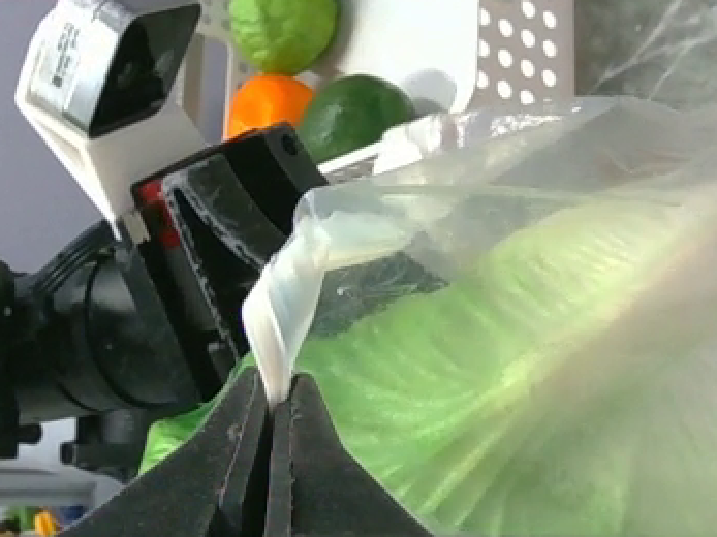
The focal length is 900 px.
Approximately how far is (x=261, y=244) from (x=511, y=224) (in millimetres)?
88

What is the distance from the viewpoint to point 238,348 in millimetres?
270

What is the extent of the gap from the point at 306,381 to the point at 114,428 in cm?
36.5

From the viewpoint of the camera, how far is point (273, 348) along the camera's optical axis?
0.147 m

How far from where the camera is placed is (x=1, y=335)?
0.289 meters

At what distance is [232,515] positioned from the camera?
8.4 centimetres

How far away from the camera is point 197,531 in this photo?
0.250 ft

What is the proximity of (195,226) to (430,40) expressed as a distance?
31.7cm

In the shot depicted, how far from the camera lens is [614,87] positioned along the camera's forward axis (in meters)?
0.423

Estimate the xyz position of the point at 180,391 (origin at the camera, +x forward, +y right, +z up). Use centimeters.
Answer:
(27.3, -5.5, -3.8)

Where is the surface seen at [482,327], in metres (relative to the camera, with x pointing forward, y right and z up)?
(0.182, 0.025, -0.012)

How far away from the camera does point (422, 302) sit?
181 mm

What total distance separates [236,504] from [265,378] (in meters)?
0.048

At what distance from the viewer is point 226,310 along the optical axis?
266 millimetres

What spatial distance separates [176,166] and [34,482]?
0.279 m

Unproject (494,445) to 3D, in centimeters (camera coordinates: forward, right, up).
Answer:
(17.3, 2.6, -3.4)

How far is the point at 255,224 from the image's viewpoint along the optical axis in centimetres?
26.1
